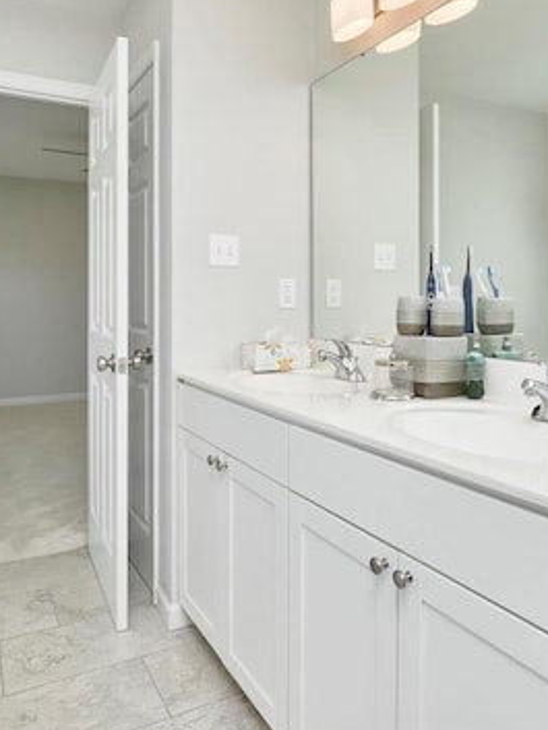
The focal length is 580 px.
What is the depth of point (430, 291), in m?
1.741
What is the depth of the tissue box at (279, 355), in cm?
200.8
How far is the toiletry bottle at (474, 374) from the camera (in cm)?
145.0
